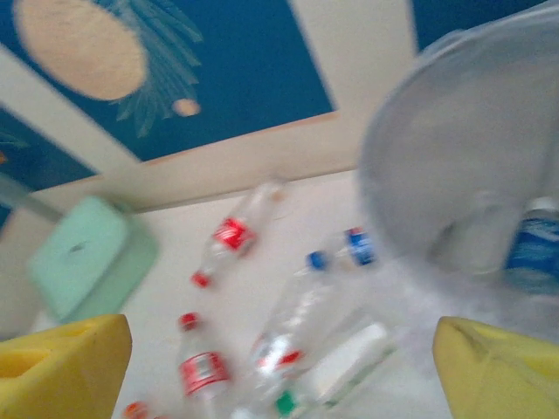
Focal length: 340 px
Operator: The spot at 280,298 farther than the spot at 537,303 by? Give it in centimeters. Leave out the unit.
Robot: 16.1
Operator: Which of the spot at 396,368 or the bin wall at 454,157 is the shorter distance from the camera?
Robot: bin wall at 454,157
Operator: Let me know the depth of the blue-labelled bottle at 533,249. Give it in centimeters. Leave out the unit.
Robot: 38.4
